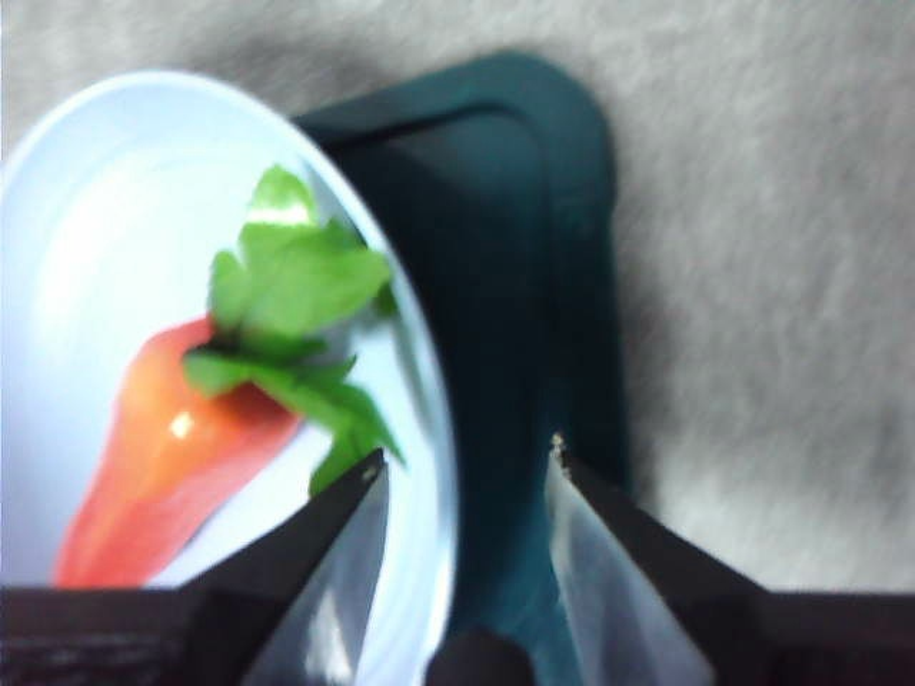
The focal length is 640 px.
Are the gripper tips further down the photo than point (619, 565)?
No.

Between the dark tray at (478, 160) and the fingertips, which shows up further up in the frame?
The dark tray at (478, 160) is further up in the frame.

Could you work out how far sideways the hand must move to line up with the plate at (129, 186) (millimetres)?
Maybe 102 millimetres to the left.

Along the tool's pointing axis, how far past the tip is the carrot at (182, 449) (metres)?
About 0.028 metres along the axis.

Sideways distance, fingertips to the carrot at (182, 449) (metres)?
My estimate is 0.068 metres to the left.

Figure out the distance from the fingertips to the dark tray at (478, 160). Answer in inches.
About 3.0 inches.

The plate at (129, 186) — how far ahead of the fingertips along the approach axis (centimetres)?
9.3 centimetres.

